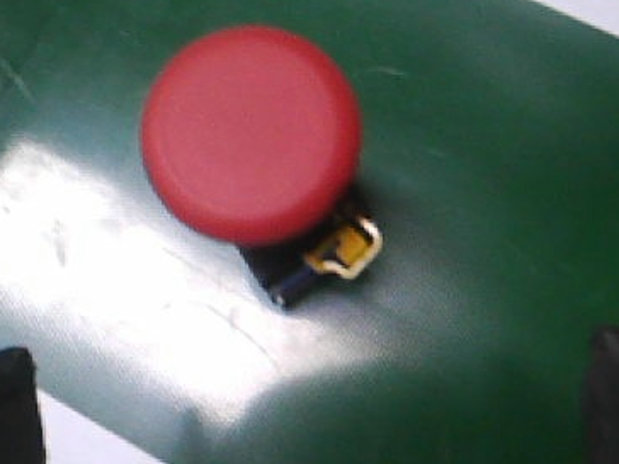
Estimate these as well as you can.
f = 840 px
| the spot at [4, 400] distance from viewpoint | 10.4 cm |
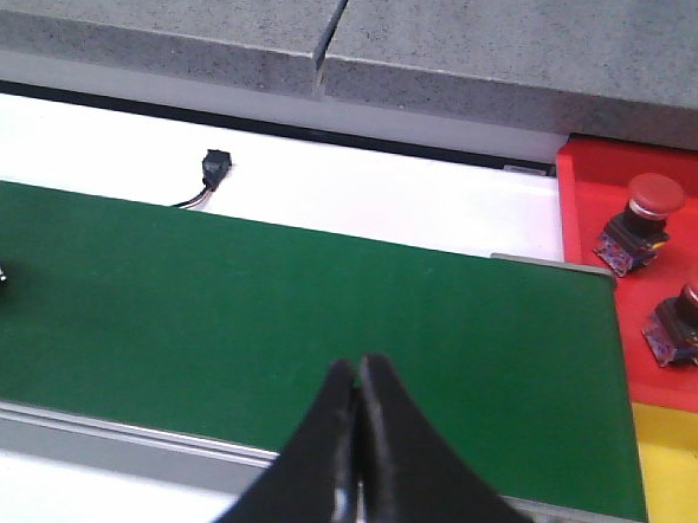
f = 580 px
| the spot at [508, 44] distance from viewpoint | 49.4 cm |
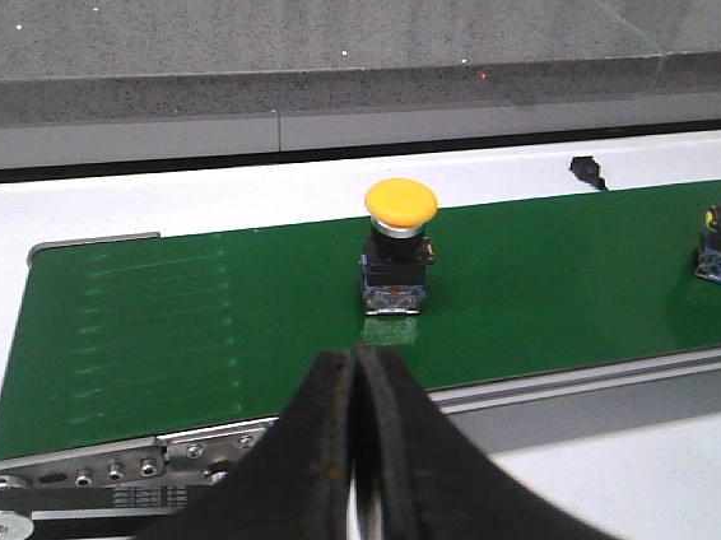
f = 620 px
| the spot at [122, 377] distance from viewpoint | 32.1 cm |
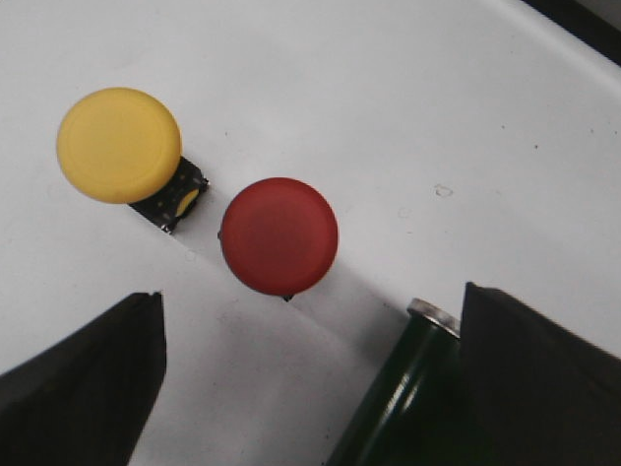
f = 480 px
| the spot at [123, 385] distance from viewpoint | 9.1 cm |
